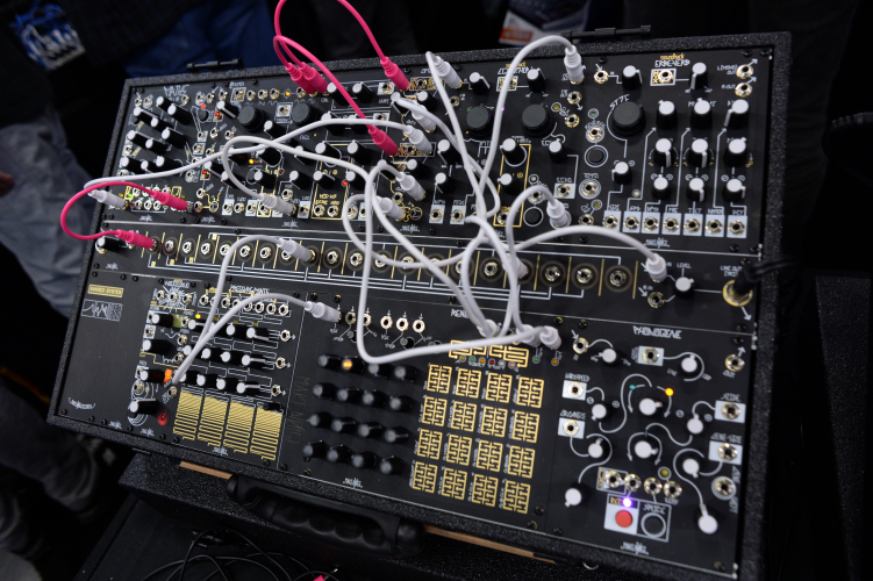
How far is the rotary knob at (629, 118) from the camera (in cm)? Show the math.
Edge pixels: (627, 101), (627, 136)
Actual size ≈ 2.2 cm
Apparent size = 136 - 101 = 35 px
Focal length ≈ 580 px
Distance from the camera = focal length × actual size / apparent size = 580 × 2.2 / 35 = 36.5 cm
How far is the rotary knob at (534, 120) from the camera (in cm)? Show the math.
Edge pixels: (536, 104), (536, 137)
Actual size ≈ 2.2 cm
Apparent size = 137 - 104 = 33 px
Distance from the camera = focal length × actual size / apparent size = 580 × 2.2 / 33 = 38.7 cm
